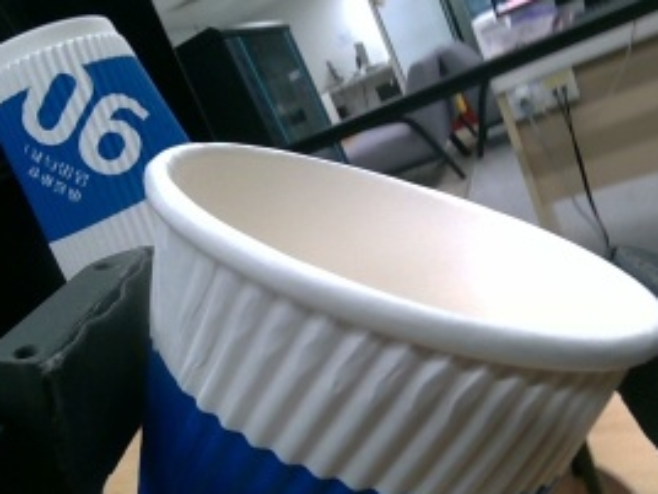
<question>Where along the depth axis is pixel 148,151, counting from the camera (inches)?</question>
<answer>Estimated at 8.0 inches.</answer>
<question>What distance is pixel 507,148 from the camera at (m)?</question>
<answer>I'd estimate 3.551 metres.</answer>
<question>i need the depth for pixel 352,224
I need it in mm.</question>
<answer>Estimated at 119 millimetres.</answer>
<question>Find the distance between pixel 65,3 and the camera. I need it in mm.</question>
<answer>Looks like 1152 millimetres.</answer>
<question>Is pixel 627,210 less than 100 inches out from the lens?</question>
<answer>Yep.</answer>
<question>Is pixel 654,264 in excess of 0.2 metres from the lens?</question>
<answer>Nope.</answer>
